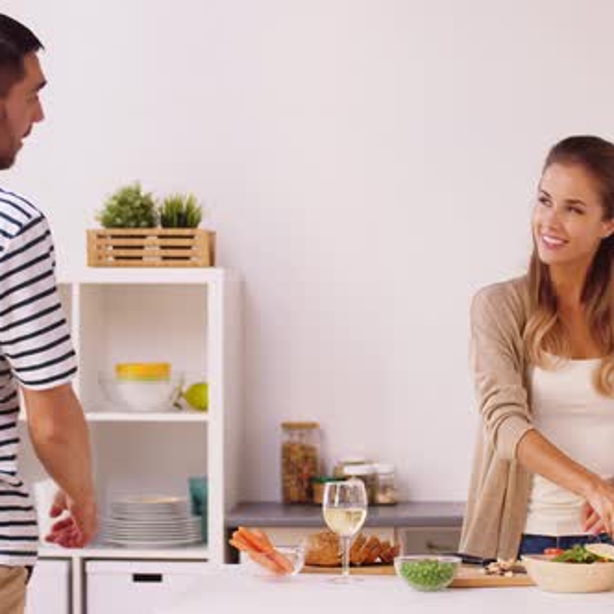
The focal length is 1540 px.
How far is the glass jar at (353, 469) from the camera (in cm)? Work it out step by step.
Edge pixels: (332, 468), (373, 467)
True size ≈ 12.7 cm
Apparent size = sqrt((373 - 332)^2 + (468 - 467)^2) = 41 px
Distance from the camera = focal length * true size / apparent size = 1540 * 12.7 / 41 = 477.0 cm
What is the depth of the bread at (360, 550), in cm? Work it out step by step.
Edge pixels: (306, 548), (399, 548)
True size ≈ 17.1 cm
Apparent size = 399 - 306 = 93 px
Distance from the camera = focal length * true size / apparent size = 1540 * 17.1 / 93 = 283.2 cm
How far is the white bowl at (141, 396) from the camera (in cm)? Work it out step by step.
Edge pixels: (104, 392), (178, 391)
True size ≈ 22.4 cm
Apparent size = sqrt((178 - 104)^2 + (392 - 391)^2) = 74 px
Distance from the camera = focal length * true size / apparent size = 1540 * 22.4 / 74 = 466.2 cm
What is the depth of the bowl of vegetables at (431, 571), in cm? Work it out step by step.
Edge pixels: (394, 569), (460, 569)
True size ≈ 11.0 cm
Apparent size = 460 - 394 = 66 px
Distance from the camera = focal length * true size / apparent size = 1540 * 11.0 / 66 = 256.7 cm
